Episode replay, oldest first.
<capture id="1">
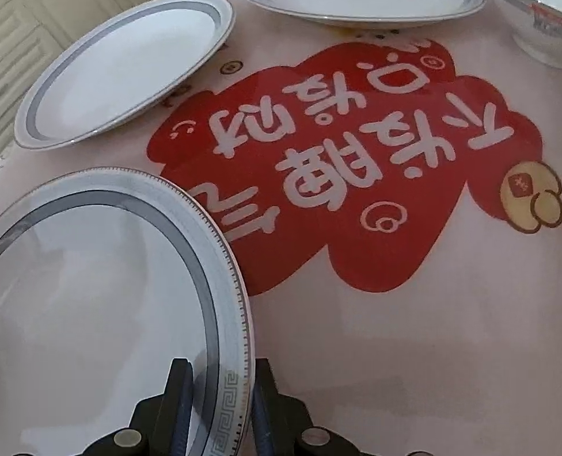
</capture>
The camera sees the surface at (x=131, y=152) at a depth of 21 centimetres.
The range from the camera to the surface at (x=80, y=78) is 28 centimetres.
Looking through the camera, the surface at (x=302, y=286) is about 14 centimetres away.
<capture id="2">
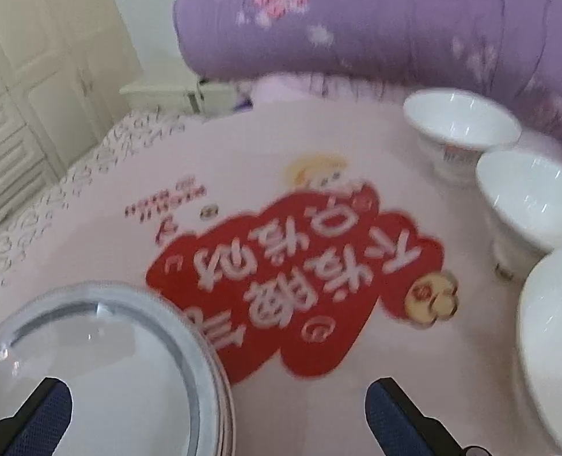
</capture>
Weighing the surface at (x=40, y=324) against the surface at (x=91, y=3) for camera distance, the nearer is the surface at (x=40, y=324).
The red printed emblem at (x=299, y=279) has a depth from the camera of 25 centimetres.
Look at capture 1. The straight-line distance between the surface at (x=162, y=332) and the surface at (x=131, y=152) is 13 centimetres.
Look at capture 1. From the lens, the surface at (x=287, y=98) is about 20 centimetres away.
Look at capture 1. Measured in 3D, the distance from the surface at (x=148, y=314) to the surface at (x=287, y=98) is 14 centimetres.
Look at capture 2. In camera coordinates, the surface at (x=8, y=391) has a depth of 18 centimetres.
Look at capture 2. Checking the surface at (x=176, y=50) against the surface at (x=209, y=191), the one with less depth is the surface at (x=209, y=191).
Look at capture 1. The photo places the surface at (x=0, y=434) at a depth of 11 centimetres.
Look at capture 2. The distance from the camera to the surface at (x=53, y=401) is 8 centimetres.
